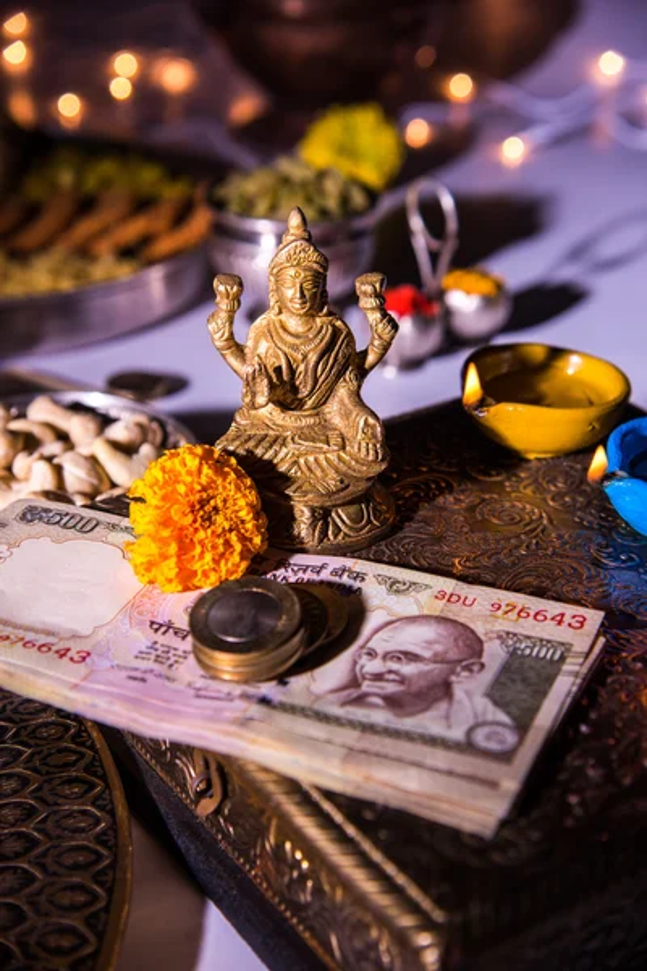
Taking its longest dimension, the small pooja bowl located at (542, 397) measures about 51 mm.
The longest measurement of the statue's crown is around 16 mm.
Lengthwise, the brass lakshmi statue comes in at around 92 mm.
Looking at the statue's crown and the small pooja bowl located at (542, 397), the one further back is the small pooja bowl.
